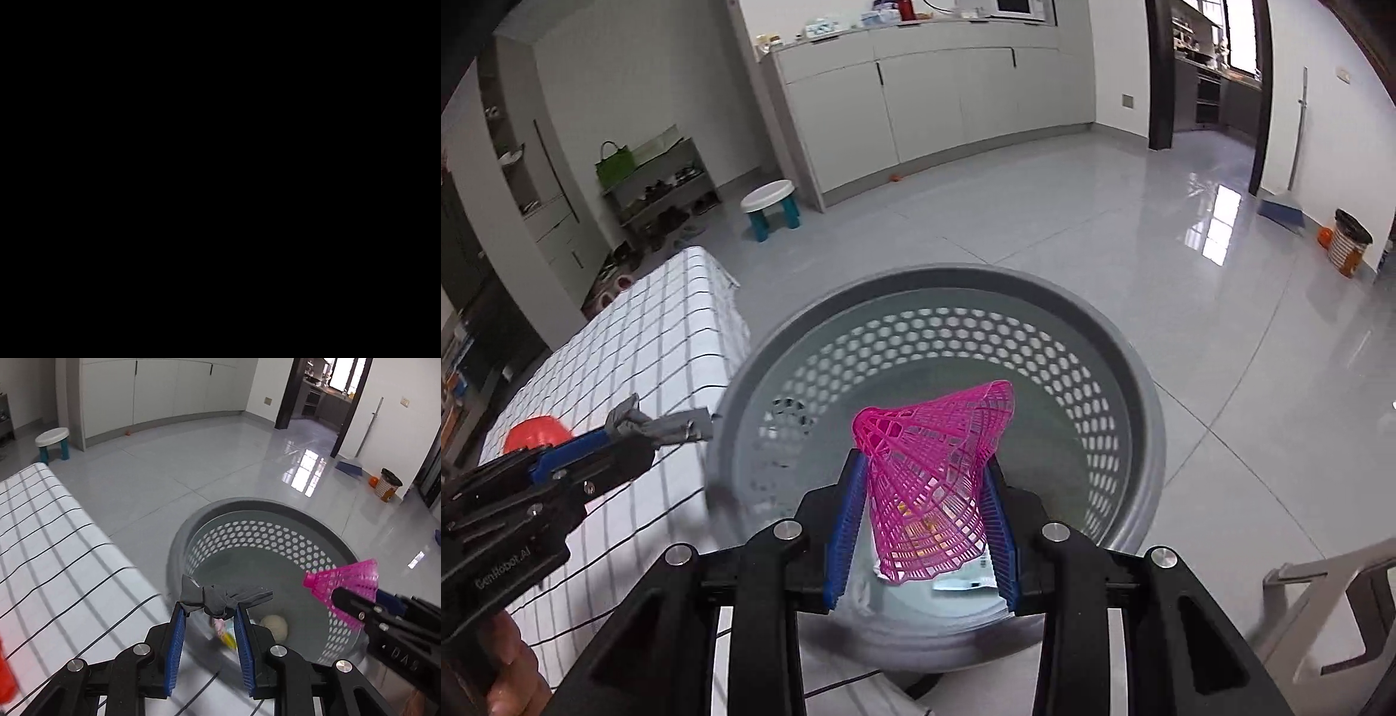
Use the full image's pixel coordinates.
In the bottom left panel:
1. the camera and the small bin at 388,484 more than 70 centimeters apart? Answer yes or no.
yes
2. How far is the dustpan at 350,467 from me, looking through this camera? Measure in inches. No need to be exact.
72 inches
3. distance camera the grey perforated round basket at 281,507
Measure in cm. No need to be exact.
33 centimeters
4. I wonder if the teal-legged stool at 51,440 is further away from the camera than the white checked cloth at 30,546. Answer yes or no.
yes
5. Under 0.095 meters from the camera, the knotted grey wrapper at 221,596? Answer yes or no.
no
